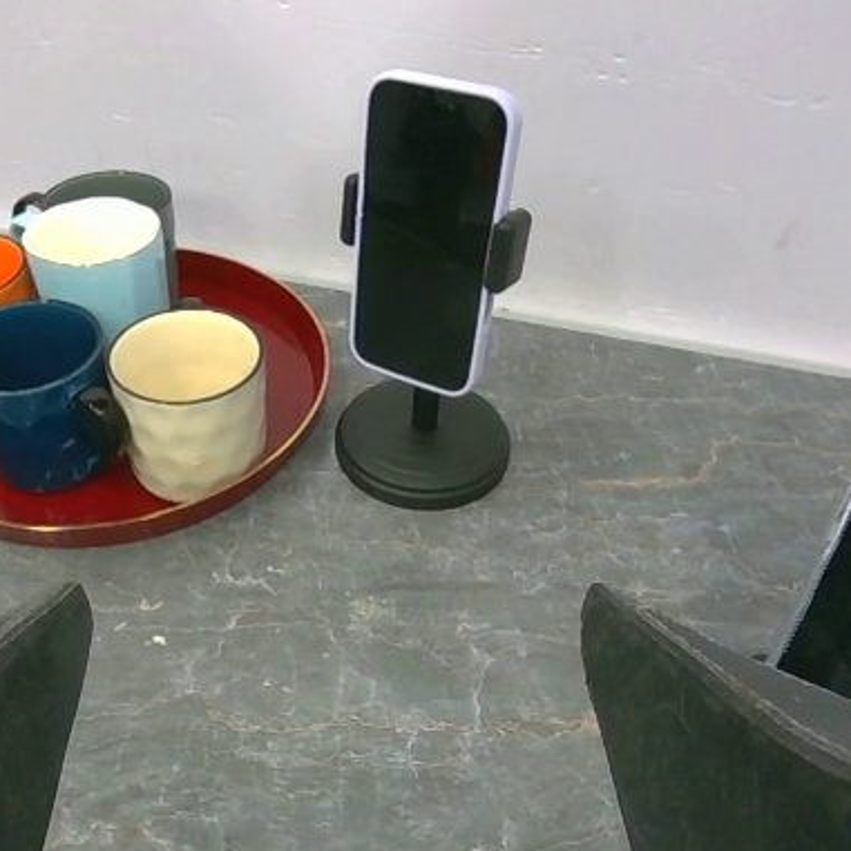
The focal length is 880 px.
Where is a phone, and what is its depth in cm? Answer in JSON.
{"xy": [441, 137], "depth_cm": 38.7}
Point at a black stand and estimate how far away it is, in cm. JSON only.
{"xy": [416, 447], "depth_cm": 54.9}
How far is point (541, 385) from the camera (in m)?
0.620
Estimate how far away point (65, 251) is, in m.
0.518
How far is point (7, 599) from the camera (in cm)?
48.1
